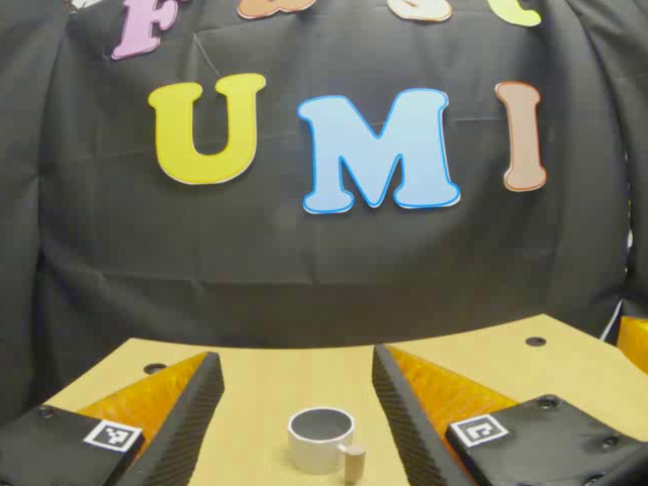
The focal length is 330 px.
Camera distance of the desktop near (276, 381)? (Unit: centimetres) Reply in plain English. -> From the viewpoint of this photo, the desktop near (276, 381) is 39.1 cm away.
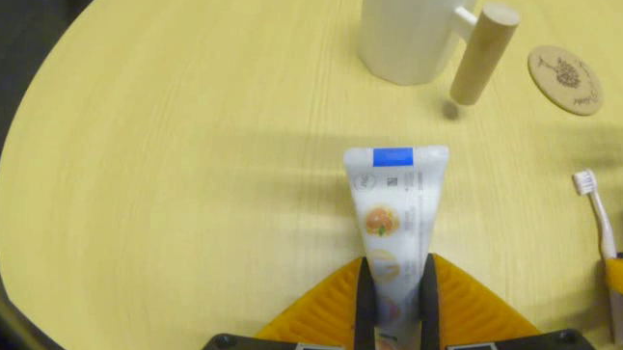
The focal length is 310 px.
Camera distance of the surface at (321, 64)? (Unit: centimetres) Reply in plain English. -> From the viewpoint of this photo, the surface at (321, 64) is 23.8 cm away.
